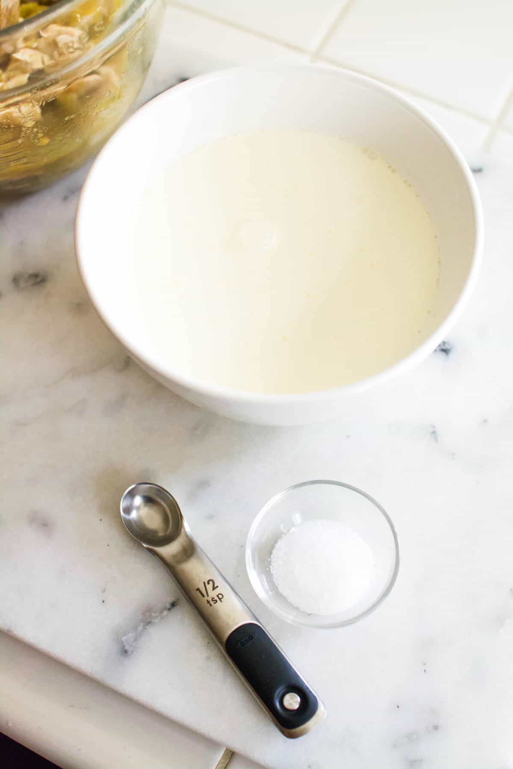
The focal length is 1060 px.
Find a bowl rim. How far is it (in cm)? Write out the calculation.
Location: (311, 394)
Edge pixels: (84, 284), (481, 216)
Size in pixels = sqrt((481 - 84)^2 + (284 - 216)^2) = 403 px
Physical size ≈ 14.6 cm
Distance from the camera = focal length * physical size / size in pixels = 1060 * 14.6 / 403 = 38.4 cm
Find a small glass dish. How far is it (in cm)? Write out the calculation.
Location: (313, 510)
Edge pixels: (246, 547), (398, 544)
Size in pixels = sqrt((398 - 246)^2 + (547 - 544)^2) = 152 px
Physical size ≈ 5.9 cm
Distance from the camera = focal length * physical size / size in pixels = 1060 * 5.9 / 152 = 41.1 cm
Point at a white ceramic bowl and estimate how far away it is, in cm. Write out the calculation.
Location: (275, 111)
Edge pixels: (75, 227), (469, 175)
Size in pixels = sqrt((469 - 75)^2 + (227 - 175)^2) = 397 px
Physical size ≈ 16.3 cm
Distance from the camera = focal length * physical size / size in pixels = 1060 * 16.3 / 397 = 43.5 cm
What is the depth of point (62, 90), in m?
0.423
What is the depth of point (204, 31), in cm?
56.6
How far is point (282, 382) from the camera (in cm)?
40.7
